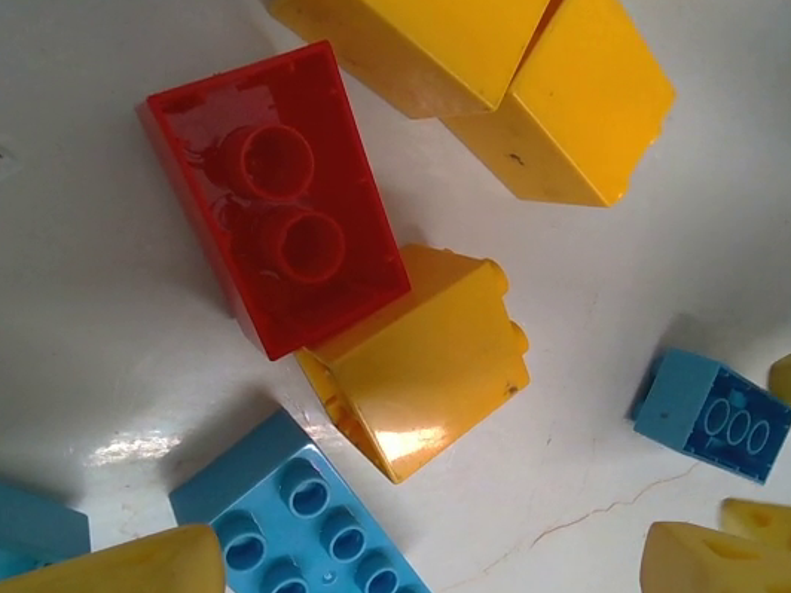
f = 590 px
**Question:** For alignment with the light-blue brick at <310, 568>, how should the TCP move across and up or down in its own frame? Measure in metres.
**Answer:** The alignment correction needed for the light-blue brick at <310, 568> in the end effector's frame is 0.026 metres to the left and 0.029 metres down.

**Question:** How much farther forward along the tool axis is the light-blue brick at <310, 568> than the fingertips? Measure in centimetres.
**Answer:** The along-axis distance from the fingertips to the light-blue brick at <310, 568> works out to 2.4 centimetres.

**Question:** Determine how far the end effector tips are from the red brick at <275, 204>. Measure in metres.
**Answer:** The distance from the fingertips to the red brick at <275, 204> is 0.066 metres.

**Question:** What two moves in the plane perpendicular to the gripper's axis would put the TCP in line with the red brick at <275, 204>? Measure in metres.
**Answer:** The in-plane displacement from the gripper axis to the red brick at <275, 204> amounts to 0.028 metres to the left and 0.048 metres up.

